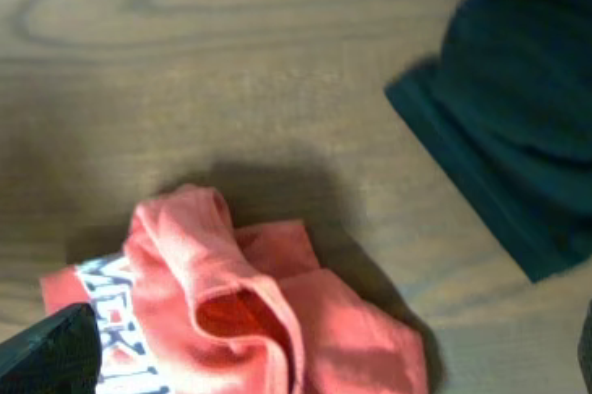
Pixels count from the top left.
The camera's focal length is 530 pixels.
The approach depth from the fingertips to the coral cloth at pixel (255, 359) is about 13.1 cm.
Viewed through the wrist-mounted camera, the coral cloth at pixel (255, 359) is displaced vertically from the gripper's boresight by 14.0 cm down.
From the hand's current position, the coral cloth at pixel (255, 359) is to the left.
